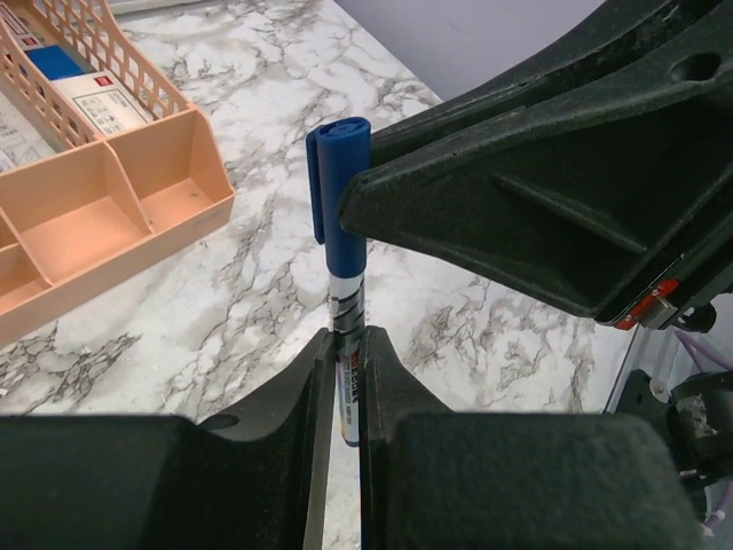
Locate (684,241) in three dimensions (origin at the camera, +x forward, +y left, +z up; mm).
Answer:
(112, -79, 10)

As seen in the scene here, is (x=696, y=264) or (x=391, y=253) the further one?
(x=391, y=253)

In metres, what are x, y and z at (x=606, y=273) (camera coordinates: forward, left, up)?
(0.121, -0.064, 0.002)

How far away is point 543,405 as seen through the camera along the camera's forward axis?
0.476m

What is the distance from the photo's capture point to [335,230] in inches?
4.43

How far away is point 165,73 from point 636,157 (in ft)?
1.733

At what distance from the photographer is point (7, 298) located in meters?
0.317

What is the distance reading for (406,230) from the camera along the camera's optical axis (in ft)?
0.348

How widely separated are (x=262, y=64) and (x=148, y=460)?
24.44 inches

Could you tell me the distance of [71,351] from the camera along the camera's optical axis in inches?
12.92

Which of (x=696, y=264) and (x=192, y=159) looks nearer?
(x=696, y=264)

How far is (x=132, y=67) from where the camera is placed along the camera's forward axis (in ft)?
1.455

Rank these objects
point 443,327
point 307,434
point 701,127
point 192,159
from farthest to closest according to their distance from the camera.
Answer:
1. point 443,327
2. point 192,159
3. point 701,127
4. point 307,434

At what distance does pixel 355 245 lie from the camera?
120 millimetres

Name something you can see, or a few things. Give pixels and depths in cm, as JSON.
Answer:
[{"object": "blue cap", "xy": [336, 182], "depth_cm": 10.1}, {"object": "whitish-grey pen", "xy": [346, 300], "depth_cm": 13.7}]

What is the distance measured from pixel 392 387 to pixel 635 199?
0.079 metres

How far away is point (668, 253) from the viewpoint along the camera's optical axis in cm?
11.5
